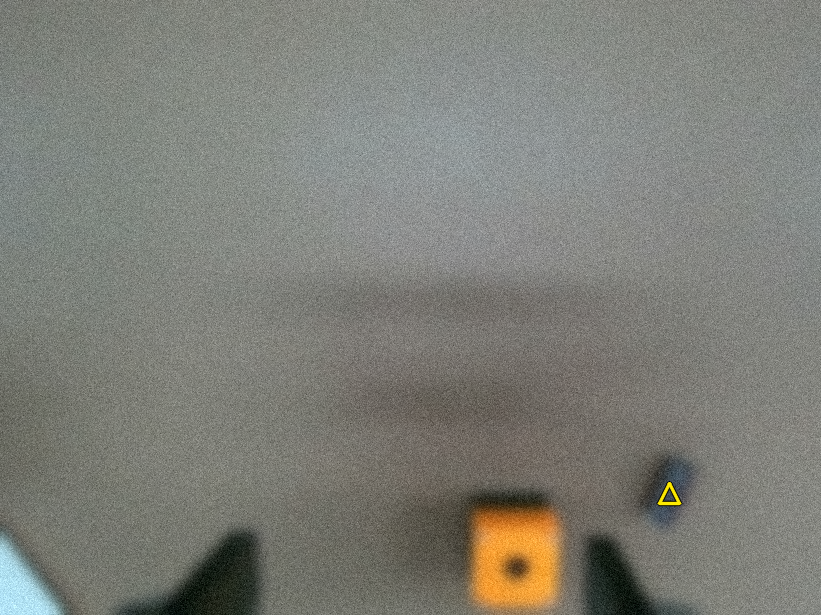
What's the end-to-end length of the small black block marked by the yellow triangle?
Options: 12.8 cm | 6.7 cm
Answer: 6.7 cm
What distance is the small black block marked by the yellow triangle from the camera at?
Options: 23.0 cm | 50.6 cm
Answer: 50.6 cm
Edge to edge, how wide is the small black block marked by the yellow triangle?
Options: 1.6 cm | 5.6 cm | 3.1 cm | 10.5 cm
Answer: 3.1 cm
